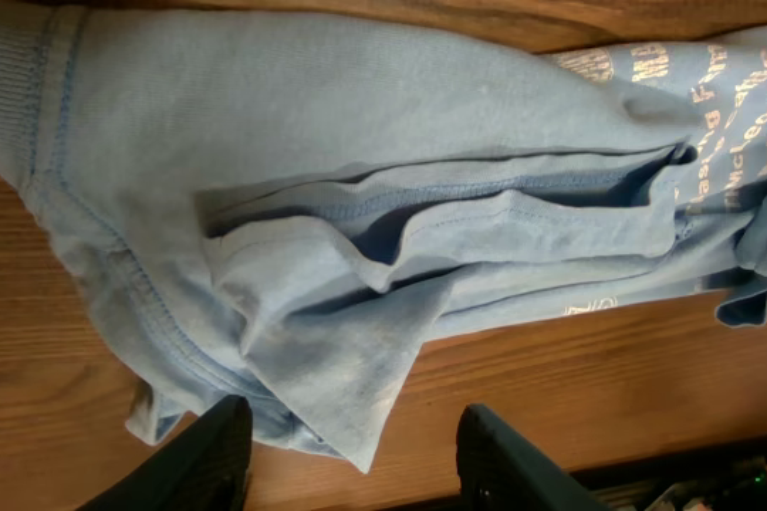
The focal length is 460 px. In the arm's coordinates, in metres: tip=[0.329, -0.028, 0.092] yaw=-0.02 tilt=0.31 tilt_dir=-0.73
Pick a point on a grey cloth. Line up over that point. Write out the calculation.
Grey cloth: at (330, 190)
Where the gripper would land: (304, 230)
Error right in the image ≈ 0.011 m
Error up in the image ≈ 0.007 m
Image right, in the arm's axes = (cos(yaw), sin(yaw)) = (cos(-0.02), sin(-0.02)) = (1.000, -0.020)
Image up, in the arm's axes = (-sin(yaw), cos(yaw)) = (0.020, 1.000)
Move = error right × image right + error up × image up = 0.011 × (1.000, -0.020) + 0.007 × (0.020, 1.000) = (0.011, 0.007) m
Goal = tip + move = (0.329, -0.028) + (0.011, 0.007) = (0.340, -0.021) m
Distance to move = √(0.011² + 0.007²) = 0.013 m
Lined up before the move (within 0.02 m)? 0.013 < 0.02, so yes
